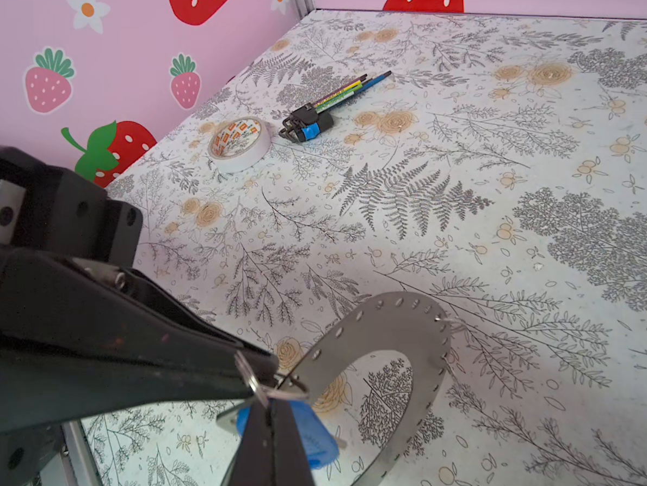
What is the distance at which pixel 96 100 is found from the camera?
0.569m

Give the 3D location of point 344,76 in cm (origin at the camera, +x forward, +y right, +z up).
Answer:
(56.8, 2.9, 24.6)

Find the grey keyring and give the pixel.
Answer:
(406,326)

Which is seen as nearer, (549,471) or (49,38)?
(549,471)

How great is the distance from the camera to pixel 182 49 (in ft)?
2.106

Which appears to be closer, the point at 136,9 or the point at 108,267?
the point at 108,267

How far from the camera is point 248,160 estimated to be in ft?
1.619

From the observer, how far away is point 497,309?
311mm

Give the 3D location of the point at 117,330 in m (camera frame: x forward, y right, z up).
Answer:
(0.098, -0.058, -0.023)

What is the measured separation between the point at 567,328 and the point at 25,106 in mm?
714

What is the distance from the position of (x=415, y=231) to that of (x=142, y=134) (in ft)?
1.798

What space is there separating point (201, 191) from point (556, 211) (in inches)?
15.91

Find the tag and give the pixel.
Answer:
(316, 442)

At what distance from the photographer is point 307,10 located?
0.784 meters

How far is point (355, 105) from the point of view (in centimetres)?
51.4

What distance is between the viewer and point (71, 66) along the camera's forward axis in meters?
0.524

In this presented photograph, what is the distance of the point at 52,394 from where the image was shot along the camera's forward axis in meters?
0.092

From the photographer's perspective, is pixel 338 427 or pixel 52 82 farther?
pixel 52 82

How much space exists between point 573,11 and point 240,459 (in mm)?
650
